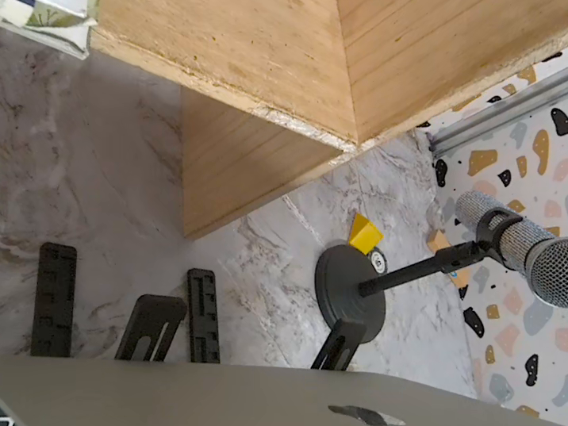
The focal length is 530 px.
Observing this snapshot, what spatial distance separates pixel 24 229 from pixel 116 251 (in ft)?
0.262

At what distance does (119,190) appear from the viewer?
1.546ft

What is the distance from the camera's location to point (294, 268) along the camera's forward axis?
60.1 centimetres

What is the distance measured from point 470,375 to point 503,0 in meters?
0.598

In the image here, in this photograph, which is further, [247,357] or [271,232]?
[271,232]

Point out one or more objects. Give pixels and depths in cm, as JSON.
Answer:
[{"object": "black stand", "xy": [53, 297], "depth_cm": 39.6}]

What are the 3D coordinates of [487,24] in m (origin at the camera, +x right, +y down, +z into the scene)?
(0.112, -0.100, 0.315)

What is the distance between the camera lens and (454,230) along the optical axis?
904mm

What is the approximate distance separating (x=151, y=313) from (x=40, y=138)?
0.240m

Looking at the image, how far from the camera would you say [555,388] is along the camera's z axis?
802 mm

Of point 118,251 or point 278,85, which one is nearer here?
point 278,85

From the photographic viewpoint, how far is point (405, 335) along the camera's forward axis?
2.333 feet

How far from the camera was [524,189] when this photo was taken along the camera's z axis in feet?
2.841

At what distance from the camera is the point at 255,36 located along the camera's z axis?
1.067 feet

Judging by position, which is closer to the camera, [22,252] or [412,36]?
[412,36]

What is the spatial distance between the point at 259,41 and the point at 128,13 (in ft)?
0.302

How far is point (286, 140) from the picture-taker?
1.374 feet

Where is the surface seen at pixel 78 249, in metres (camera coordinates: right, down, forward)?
(-0.173, 0.029, 0.429)
